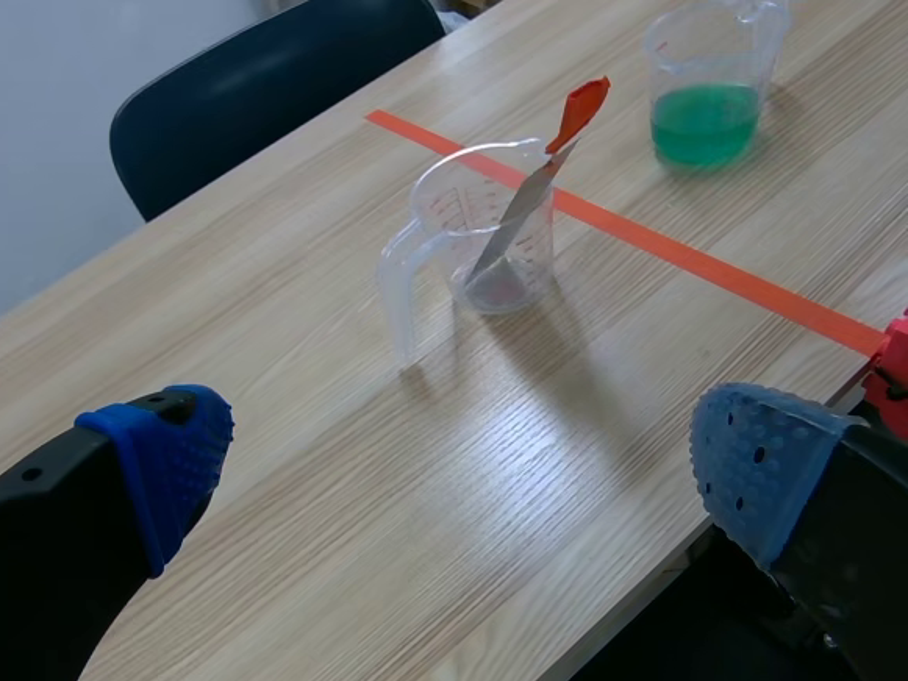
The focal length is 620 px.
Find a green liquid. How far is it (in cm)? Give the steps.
Pixel: (705, 124)
Edge pixels: (705, 85), (705, 166)
Apparent span = 166 − 85 = 81 px
Real span ≈ 6.0 cm
Distance from the camera = focal length × real span ÷ apparent span = 620 × 6.0 ÷ 81 = 45.9 cm
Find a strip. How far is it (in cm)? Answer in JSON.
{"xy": [819, 319], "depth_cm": 35.7}
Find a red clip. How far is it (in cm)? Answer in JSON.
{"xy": [885, 383], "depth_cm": 32.1}
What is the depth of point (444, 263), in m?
0.393
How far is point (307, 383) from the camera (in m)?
0.440
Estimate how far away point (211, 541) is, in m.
0.378
